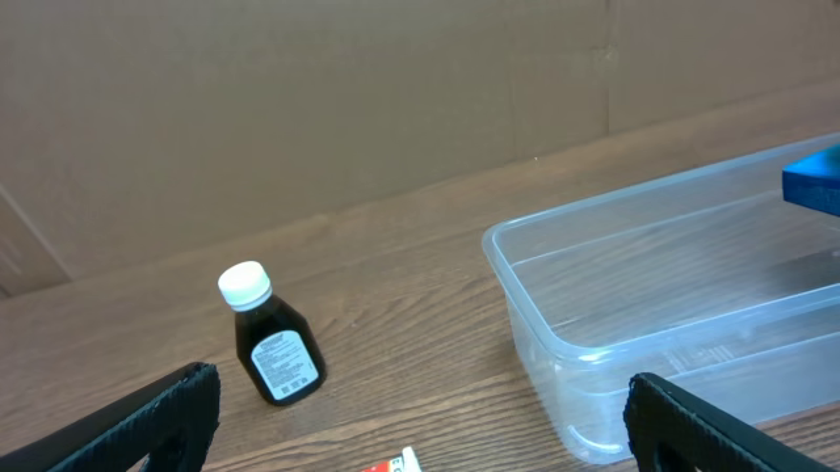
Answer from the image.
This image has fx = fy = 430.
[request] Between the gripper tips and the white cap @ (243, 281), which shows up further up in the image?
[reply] The white cap @ (243, 281).
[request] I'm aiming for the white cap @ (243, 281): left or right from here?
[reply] Left.
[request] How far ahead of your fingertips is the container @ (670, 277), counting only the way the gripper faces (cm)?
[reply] ~22.7 cm.
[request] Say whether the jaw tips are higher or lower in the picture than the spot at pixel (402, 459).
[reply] Higher.
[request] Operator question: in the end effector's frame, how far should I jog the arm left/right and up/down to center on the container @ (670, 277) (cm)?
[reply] Right 20.3 cm, down 11.0 cm.
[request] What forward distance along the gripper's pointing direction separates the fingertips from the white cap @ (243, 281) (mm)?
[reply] ~164 mm.
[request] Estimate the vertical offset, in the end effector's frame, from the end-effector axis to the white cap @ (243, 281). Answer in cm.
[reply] Down 7.5 cm.
